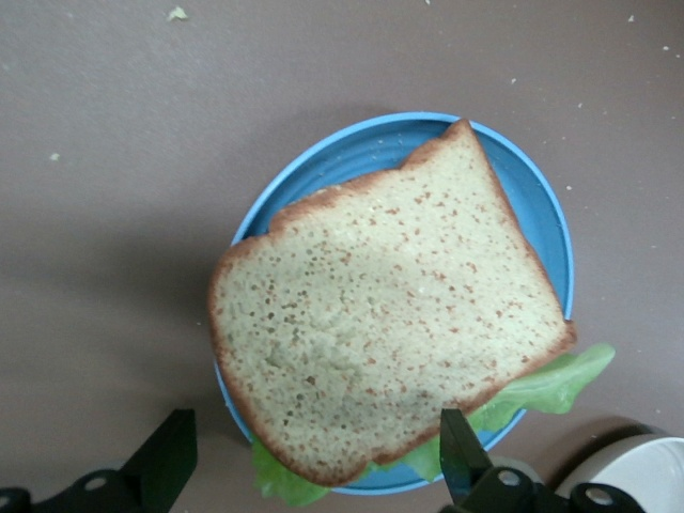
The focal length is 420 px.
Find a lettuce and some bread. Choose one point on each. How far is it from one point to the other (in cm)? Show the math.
Lettuce: at (556, 385), depth ≈ 20.2 cm
Bread: at (390, 310), depth ≈ 18.0 cm
Gap in the image plane ≈ 9.3 cm
Depth gap = 20.2 - 18.0 = 2.2 cm
Total distance = √(gap in the image plane² + depth gap²) = √(9.3² + 2.2²) = 9.6 cm
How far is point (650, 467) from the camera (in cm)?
33.0
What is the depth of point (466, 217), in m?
0.184
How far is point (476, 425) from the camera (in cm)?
21.2
